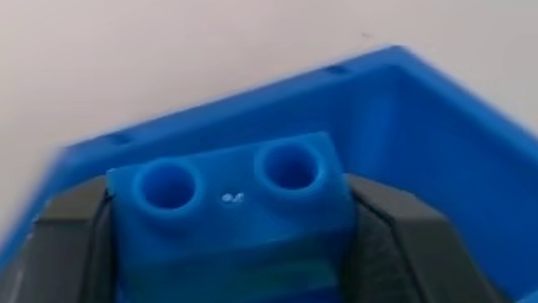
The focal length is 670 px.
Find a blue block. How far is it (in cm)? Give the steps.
Location: (236, 226)
Edges: (118, 247), (353, 209)
Size in the image = sqrt((353 - 118)^2 + (247 - 209)^2) = 238 px
Actual size: about 3.1 cm
Depth = focal length * actual size / size in the image = 670 * 3.1 / 238 = 8.7 cm
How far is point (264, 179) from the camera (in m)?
0.09
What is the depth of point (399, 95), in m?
0.25
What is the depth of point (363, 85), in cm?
24.6
